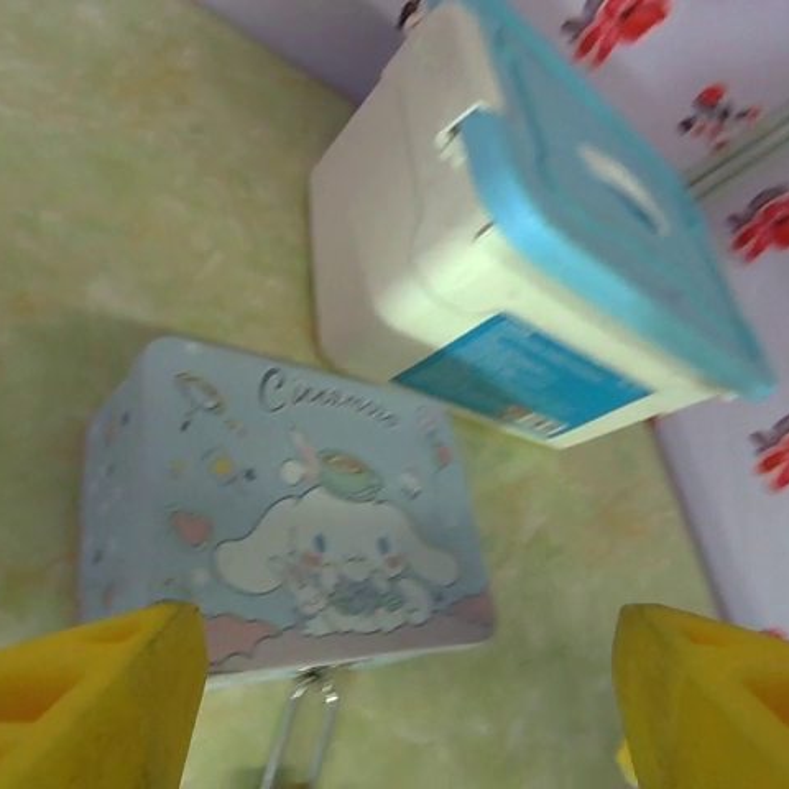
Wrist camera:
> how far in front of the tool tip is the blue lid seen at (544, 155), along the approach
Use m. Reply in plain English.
The forward distance from the fingertips along the approach axis to the blue lid seen at (544, 155) is 0.300 m.
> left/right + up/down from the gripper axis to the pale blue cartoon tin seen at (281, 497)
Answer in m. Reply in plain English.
The in-plane displacement from the gripper axis to the pale blue cartoon tin seen at (281, 497) amounts to 0.052 m left and 0.091 m down.
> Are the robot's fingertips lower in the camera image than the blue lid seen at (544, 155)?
Yes.
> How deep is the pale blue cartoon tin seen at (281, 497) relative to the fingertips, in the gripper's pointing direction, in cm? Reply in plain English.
The pale blue cartoon tin seen at (281, 497) lies ahead of the gripper tips, along the gripper axis, by 13.8 cm.
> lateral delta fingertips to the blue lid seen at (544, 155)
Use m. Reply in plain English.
The lateral offset of the blue lid seen at (544, 155) from the gripper fingertips is 0.071 m right.
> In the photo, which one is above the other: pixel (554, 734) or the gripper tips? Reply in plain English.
In the photo, the gripper tips are above pixel (554, 734).
